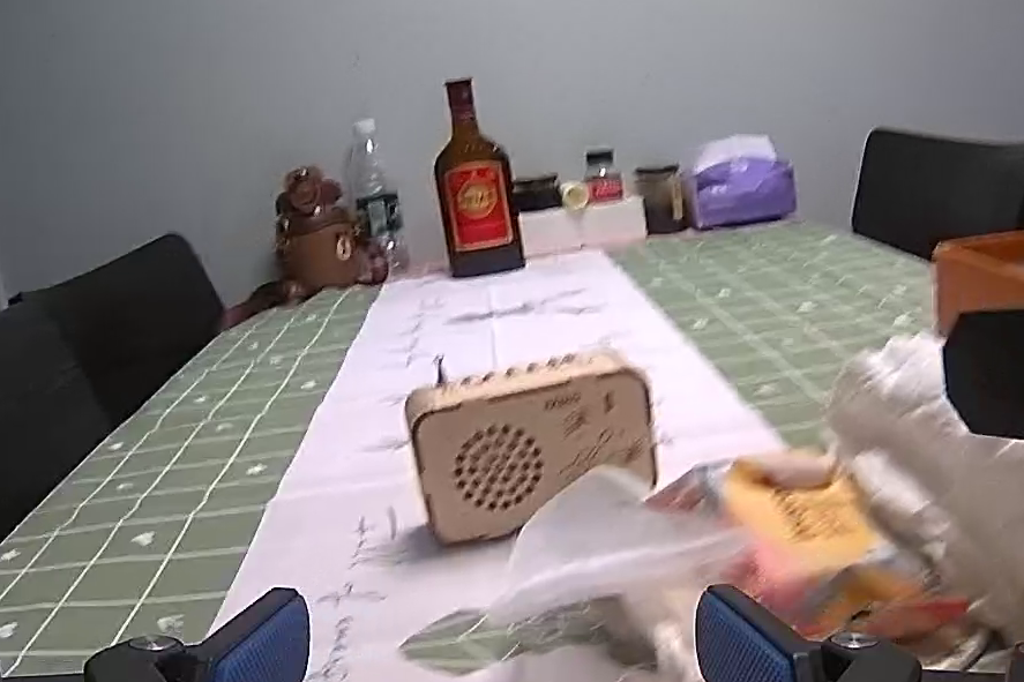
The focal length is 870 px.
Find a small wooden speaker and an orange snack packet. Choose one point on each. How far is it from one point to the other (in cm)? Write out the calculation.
Small wooden speaker: at (535, 443), depth ~ 40.5 cm
Orange snack packet: at (807, 523), depth ~ 29.2 cm
Offset in the image plane ~ 9.6 cm
Depth offset = 40.5 - 29.2 = 11.3 cm
Straight-line distance = sqrt(offset in the image plane**2 + depth offset**2) = sqrt(9.6**2 + 11.3**2) = 14.8 cm
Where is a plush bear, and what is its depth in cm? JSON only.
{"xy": [321, 225], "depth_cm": 114.6}
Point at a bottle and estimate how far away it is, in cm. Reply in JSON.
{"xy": [479, 190], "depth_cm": 106.6}
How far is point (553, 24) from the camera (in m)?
1.171
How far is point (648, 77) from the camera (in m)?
1.199
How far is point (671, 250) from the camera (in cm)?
107.9
